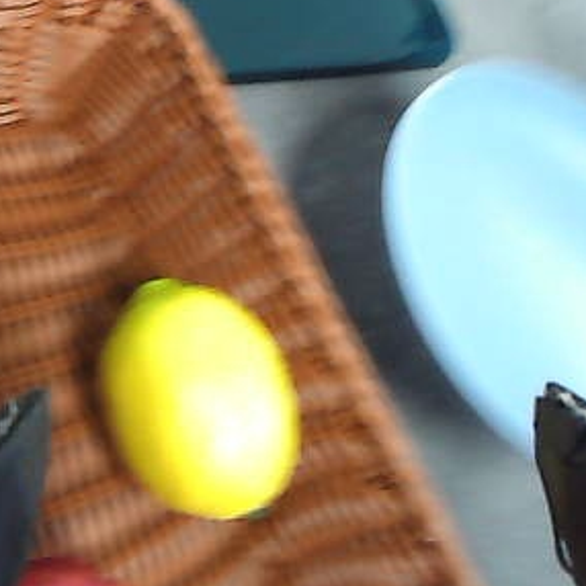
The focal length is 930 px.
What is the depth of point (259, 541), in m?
0.331
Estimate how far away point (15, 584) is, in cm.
11.9
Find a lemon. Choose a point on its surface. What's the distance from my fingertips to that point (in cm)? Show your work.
Where the fingertips would meet: at (303, 454), depth ≈ 12.3 cm
Lemon: at (201, 396), depth ≈ 28.4 cm
Ahead = object depth − fingertip depth = 28.4 − 12.3 = 16.1 cm
Right of the fingertips ≈ -3.0 cm
Down from the fingertips ≈ 2.1 cm
Distance = √(ahead² + right² + down²) = √(16.1² + (-3.0)² + 2.1²) = 16.5 cm
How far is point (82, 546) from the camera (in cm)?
29.9
